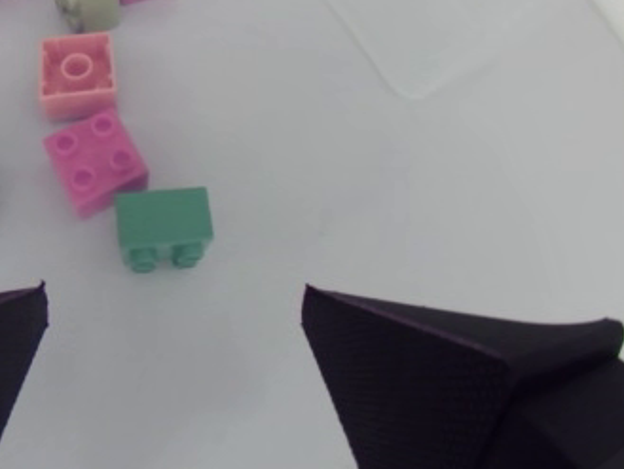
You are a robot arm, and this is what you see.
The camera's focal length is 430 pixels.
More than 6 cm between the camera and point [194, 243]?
yes
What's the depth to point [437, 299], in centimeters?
20.6 cm
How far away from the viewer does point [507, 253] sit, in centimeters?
23.3 cm
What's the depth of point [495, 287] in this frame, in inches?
8.8 in
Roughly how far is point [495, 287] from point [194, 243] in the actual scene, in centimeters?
16.7 cm
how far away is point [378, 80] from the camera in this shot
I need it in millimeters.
226 mm
